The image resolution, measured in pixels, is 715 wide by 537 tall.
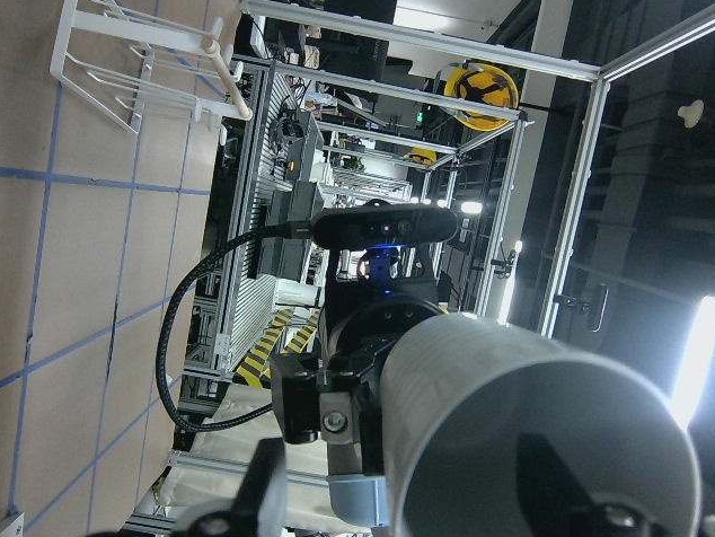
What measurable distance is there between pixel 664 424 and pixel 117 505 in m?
1.183

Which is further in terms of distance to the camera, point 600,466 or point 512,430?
point 512,430

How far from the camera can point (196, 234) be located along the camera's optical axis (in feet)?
4.204

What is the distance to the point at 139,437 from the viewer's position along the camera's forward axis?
3.689 ft

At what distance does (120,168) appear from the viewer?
2.638 feet

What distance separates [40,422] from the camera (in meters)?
0.702

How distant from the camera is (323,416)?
20.4cm

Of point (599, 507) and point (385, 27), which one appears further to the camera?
point (385, 27)

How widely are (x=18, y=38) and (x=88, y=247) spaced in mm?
305

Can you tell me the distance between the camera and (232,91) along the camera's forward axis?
725 millimetres

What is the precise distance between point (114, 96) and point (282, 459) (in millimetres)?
742

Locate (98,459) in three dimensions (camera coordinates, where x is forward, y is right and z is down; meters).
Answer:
(0.928, -0.459, 0.339)

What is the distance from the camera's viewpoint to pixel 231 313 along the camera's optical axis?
1983 millimetres

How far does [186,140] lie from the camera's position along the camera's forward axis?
1083 millimetres

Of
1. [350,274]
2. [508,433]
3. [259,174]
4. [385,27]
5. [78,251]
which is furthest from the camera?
[259,174]

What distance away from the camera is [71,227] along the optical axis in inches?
27.27

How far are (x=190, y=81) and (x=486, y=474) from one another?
1.026 metres

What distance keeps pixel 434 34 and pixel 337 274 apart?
1143 millimetres

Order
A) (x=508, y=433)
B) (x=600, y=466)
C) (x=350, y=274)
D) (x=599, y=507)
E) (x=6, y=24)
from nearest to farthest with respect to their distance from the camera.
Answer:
(x=599, y=507), (x=600, y=466), (x=508, y=433), (x=350, y=274), (x=6, y=24)

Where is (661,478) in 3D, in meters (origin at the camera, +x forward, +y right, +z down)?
(0.144, 0.084, 0.059)

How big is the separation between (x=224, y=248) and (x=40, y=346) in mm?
509

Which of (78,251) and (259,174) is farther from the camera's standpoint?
(259,174)

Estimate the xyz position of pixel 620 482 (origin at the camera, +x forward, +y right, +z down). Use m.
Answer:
(0.156, 0.079, 0.064)
